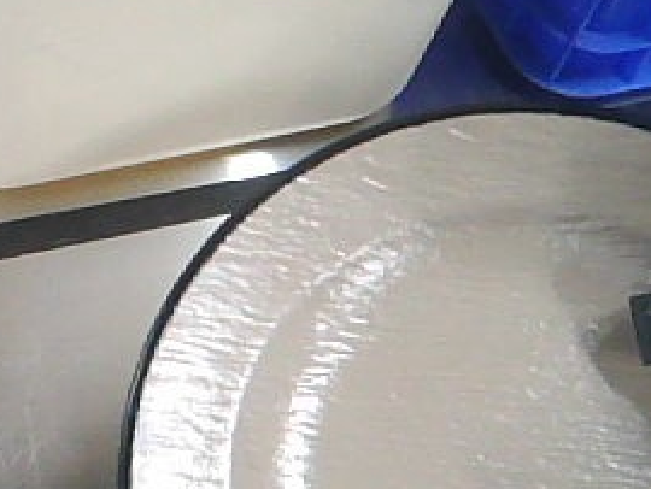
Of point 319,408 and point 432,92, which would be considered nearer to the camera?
point 319,408

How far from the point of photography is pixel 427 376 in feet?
1.173

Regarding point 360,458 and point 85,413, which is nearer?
point 360,458

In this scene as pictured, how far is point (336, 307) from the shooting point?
0.357m

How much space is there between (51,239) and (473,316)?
0.161 meters

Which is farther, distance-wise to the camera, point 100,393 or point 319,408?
point 100,393

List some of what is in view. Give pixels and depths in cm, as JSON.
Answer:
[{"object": "disk", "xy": [485, 475], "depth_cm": 34.8}]

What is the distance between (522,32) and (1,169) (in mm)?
234

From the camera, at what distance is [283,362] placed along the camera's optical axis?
0.345m

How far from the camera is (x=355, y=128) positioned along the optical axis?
488 millimetres

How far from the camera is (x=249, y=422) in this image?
334 millimetres

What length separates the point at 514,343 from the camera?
36.9cm

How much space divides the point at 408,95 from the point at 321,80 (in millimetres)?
76

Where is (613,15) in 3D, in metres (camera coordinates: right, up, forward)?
(0.117, 0.093, 0.501)

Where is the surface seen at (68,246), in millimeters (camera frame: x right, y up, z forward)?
(-94, -1, 433)

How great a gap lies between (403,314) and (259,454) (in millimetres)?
65

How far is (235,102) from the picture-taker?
43.4 cm

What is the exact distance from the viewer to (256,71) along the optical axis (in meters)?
0.423
